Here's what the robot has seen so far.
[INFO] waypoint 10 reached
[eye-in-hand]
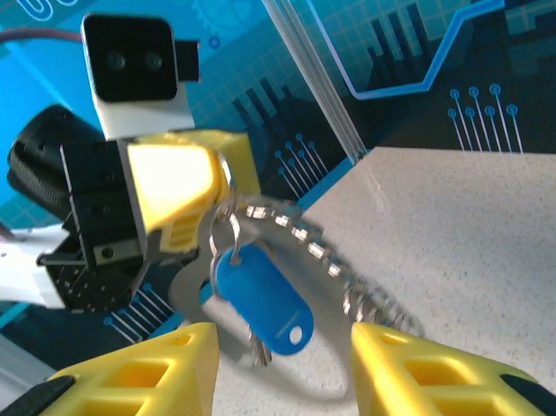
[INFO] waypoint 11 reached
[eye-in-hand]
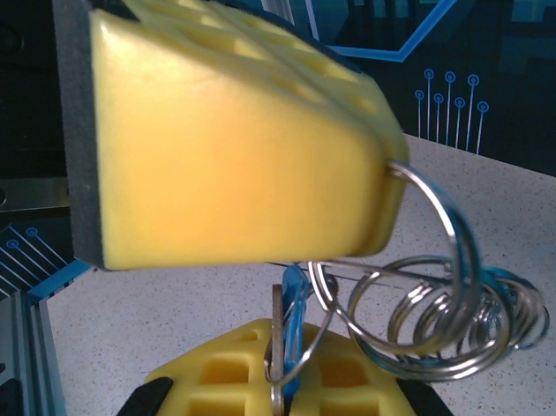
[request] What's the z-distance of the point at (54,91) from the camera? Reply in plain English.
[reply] About 8.1 centimeters from the camera.
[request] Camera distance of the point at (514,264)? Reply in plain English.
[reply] Maybe 41.0 centimeters.
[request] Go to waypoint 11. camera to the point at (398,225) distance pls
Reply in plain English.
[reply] Approximately 50.4 centimeters.
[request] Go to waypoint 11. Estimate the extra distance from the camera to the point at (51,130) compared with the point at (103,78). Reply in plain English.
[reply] That's about 4.5 centimeters.
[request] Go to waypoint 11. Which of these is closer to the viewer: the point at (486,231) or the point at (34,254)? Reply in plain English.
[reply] That would be the point at (486,231).
